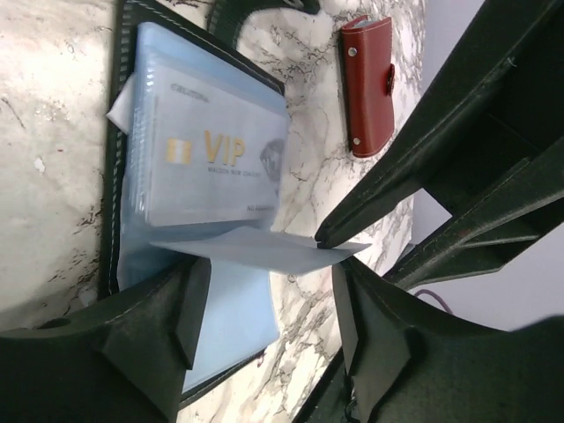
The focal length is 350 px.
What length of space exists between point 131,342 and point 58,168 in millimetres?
57

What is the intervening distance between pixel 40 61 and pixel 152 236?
61 millimetres

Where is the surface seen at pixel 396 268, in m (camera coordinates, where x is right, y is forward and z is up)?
(0.040, 0.123, -0.019)

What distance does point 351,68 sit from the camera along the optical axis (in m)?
0.270

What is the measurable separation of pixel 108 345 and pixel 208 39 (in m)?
0.122

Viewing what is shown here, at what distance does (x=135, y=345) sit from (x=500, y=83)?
5.84 inches

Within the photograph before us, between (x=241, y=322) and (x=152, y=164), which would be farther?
(x=241, y=322)

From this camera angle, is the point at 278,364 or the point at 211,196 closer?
the point at 211,196

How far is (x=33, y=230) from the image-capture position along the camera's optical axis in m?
0.097

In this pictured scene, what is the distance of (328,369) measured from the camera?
0.342 m

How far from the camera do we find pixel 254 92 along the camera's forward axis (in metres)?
0.162

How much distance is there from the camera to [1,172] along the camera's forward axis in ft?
0.292

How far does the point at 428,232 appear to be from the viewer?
0.690 m

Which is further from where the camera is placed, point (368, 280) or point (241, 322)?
point (241, 322)

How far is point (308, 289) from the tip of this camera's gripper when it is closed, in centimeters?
13.1

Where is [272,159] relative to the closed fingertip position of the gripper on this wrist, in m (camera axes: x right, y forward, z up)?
(0.000, 0.032, 0.048)

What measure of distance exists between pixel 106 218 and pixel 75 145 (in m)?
0.025

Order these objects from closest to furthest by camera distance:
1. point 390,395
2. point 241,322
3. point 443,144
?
point 390,395
point 443,144
point 241,322

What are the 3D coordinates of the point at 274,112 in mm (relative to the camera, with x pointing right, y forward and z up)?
(-5, 176, 53)

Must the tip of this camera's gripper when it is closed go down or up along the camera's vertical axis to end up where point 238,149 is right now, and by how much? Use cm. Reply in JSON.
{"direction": "up", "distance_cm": 4.8}

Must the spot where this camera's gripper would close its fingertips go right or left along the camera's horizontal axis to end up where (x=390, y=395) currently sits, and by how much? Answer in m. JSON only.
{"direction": "right", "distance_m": 0.031}

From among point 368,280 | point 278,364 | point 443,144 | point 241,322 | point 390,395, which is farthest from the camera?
point 278,364

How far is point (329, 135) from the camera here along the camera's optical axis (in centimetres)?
27.1

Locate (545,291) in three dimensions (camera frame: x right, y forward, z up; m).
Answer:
(0.472, 0.620, -0.137)

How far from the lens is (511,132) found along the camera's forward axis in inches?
5.55

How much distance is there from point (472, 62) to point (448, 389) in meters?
0.116

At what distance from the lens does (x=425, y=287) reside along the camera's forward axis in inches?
28.51
